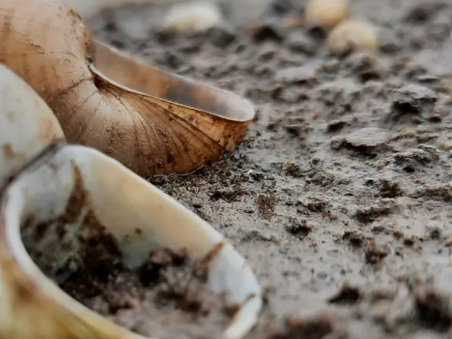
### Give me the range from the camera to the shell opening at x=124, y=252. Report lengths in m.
About 0.132 m from the camera.

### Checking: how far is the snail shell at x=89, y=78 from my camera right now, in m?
The depth is 0.149 m.

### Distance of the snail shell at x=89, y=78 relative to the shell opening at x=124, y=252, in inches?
It comes to 1.1 in.

